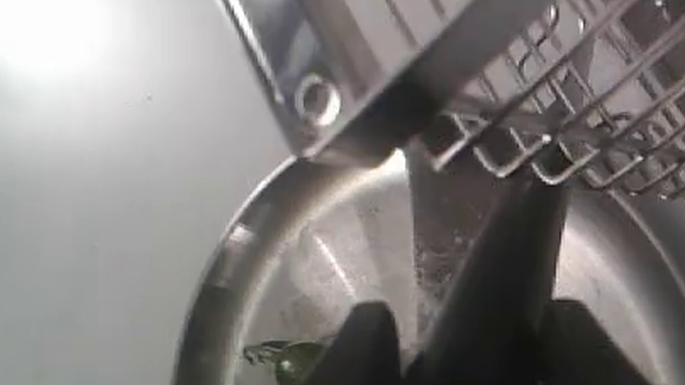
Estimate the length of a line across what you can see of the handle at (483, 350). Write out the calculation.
Real size ≈ 1.4 cm
Edge pixels: (428, 341), (533, 358)
Size in pixels = √((533 − 428)² + (358 − 341)²) = 106 px
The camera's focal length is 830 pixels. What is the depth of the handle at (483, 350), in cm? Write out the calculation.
Depth = focal length × real size ÷ size in pixels = 830 × 1.4 ÷ 106 = 11.0 cm
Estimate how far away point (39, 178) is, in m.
0.506
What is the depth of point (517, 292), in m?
0.119
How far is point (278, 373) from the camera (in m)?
0.366
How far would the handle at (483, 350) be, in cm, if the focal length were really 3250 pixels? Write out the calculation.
Depth = focal length × real size ÷ size in pixels = 3250 × 1.4 ÷ 106 = 42.9 cm
